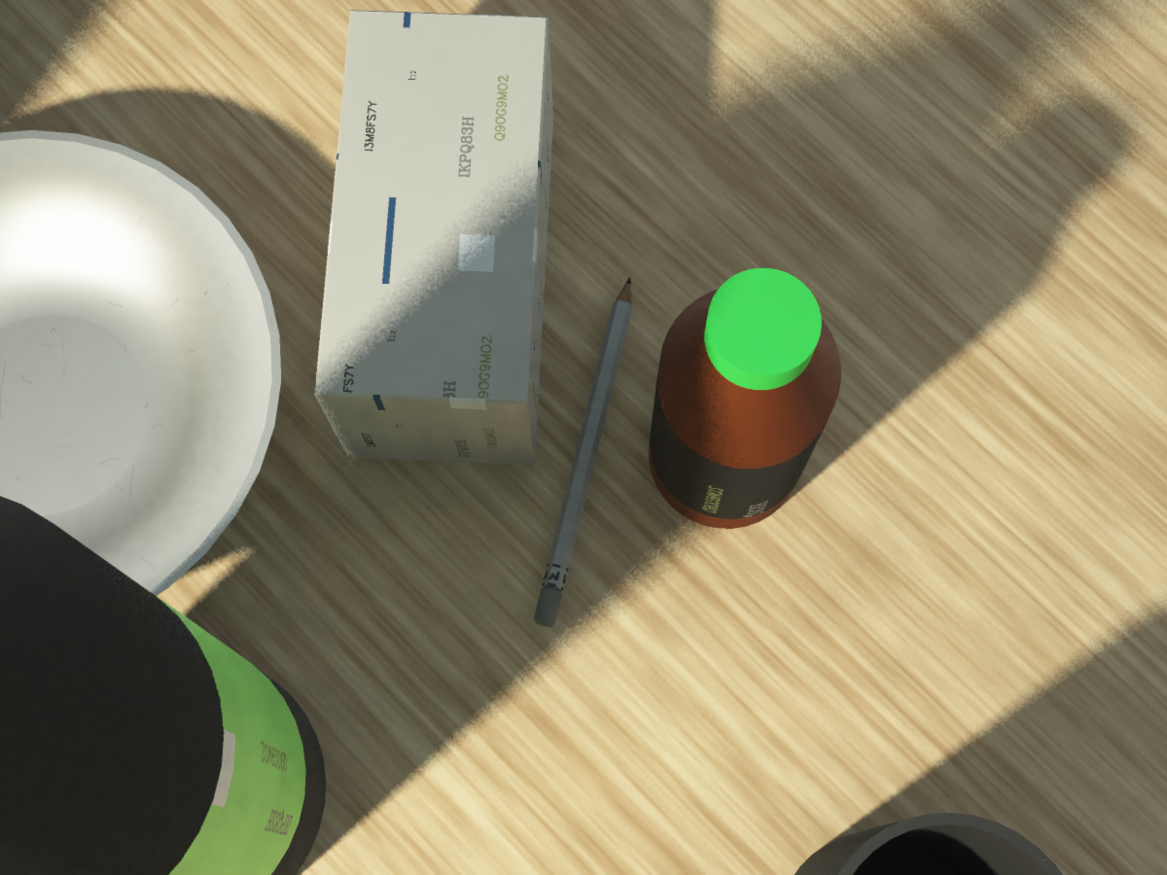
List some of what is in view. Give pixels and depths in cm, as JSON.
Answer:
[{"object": "box", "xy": [439, 238], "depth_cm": 50.8}]

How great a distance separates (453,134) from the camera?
0.518 m

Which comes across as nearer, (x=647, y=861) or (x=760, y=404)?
(x=760, y=404)

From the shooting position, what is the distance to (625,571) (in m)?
0.554

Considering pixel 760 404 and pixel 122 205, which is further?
pixel 122 205

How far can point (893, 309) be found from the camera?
57.8 cm

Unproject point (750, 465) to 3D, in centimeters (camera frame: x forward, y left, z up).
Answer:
(47.7, -4.8, -0.8)

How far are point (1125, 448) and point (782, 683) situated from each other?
0.473ft

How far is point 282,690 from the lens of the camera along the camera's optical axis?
521 millimetres

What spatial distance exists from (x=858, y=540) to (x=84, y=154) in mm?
291

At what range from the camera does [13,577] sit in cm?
29.8

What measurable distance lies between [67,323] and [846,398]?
271mm

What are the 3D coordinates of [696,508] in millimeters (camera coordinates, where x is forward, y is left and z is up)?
(540, -37, -23)

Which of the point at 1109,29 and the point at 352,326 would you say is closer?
the point at 352,326

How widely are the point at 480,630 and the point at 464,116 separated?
168 mm

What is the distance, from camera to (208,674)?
1.261ft

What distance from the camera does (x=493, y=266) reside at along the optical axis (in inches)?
19.91

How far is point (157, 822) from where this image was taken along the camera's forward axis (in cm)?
34.3
